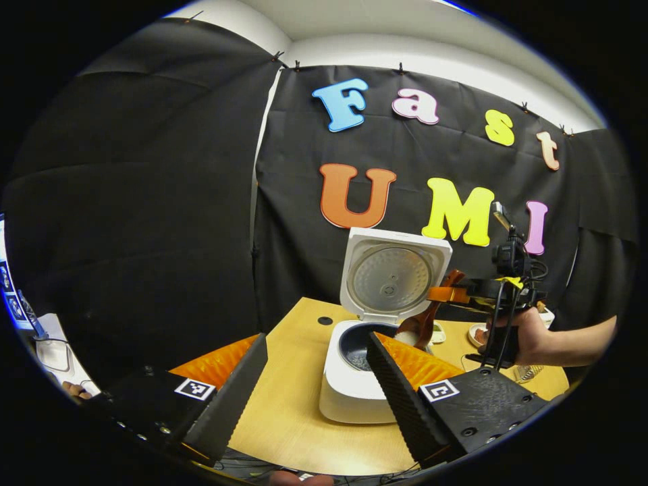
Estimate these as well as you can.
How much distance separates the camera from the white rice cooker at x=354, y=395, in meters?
0.214

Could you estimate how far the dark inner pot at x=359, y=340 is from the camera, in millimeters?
433

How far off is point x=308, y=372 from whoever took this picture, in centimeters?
41.6

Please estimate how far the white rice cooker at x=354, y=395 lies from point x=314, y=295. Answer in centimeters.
69.5

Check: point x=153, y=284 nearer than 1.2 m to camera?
yes

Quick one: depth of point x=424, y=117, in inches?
27.8

